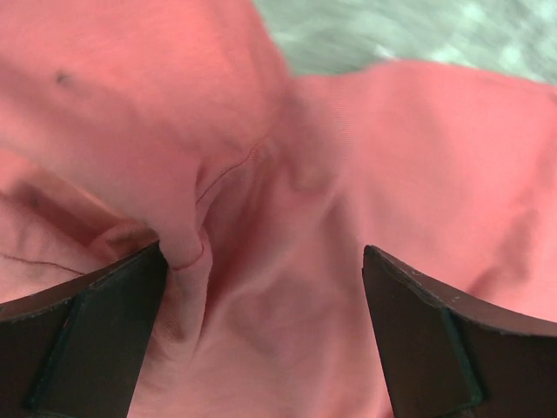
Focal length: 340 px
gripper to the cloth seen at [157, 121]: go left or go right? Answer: left
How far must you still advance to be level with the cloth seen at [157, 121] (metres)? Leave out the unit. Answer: 0.035
